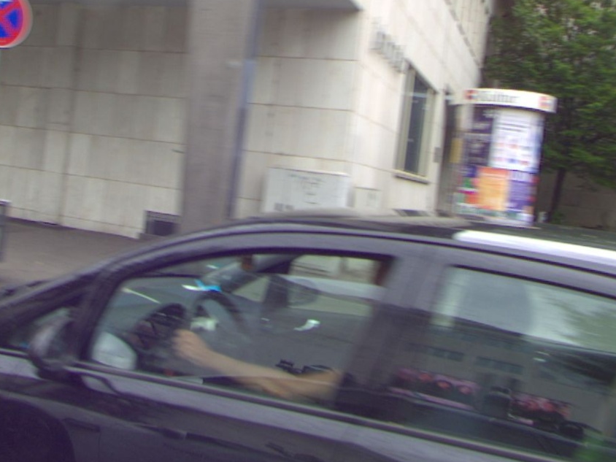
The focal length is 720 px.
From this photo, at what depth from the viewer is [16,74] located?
1225 centimetres

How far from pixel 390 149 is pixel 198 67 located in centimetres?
686

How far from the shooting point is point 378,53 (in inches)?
451

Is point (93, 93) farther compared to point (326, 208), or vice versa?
point (93, 93)

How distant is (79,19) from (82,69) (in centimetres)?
83

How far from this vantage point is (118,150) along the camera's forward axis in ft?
38.3

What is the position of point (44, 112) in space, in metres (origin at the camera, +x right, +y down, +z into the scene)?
(-4.63, -2.00, 12.09)

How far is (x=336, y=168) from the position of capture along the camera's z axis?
10590 millimetres

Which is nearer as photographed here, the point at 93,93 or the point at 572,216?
the point at 93,93

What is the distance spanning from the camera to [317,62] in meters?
10.6

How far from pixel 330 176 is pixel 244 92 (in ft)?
11.3

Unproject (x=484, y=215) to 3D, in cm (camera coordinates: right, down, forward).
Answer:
(257, -24, 1116)

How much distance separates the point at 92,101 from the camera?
38.7 feet

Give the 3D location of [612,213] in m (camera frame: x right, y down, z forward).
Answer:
(12.92, -0.82, 33.11)

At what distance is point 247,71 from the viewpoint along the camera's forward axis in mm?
6835

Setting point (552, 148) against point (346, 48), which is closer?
point (346, 48)

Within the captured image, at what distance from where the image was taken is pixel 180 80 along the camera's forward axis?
445 inches

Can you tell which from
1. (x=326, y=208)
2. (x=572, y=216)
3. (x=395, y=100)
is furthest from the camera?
(x=572, y=216)

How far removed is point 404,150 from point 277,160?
15.2 feet

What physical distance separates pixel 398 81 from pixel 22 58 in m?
6.79

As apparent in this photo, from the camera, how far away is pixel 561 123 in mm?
28064

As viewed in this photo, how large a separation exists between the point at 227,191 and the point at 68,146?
20.1 ft

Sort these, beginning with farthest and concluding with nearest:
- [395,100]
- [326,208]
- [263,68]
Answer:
[395,100] > [263,68] > [326,208]
